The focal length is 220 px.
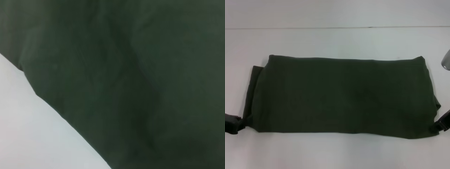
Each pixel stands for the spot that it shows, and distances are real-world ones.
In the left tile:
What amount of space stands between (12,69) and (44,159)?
106 millimetres

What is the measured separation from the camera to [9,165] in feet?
0.76

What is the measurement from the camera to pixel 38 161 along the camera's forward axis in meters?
0.23

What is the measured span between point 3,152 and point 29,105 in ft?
0.18

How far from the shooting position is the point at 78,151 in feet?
0.71

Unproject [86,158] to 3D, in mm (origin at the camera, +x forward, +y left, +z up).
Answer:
(214, 24, -71)

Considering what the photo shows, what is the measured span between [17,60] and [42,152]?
101 mm

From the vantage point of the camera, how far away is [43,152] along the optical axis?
0.742 feet

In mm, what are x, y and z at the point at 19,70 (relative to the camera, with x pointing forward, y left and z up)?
(253, 103, 15)

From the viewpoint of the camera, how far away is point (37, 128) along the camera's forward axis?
9.17 inches

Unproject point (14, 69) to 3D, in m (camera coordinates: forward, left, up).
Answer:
(0.254, 0.110, 0.017)

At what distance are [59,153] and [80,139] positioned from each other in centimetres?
2.5

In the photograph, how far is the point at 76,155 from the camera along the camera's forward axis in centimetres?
21.7

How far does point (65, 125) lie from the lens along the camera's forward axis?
0.23 m

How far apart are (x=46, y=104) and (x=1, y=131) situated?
0.06 meters

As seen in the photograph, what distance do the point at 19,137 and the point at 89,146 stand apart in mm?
77

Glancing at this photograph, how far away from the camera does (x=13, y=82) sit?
0.821 ft

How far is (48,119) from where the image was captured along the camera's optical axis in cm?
23.2
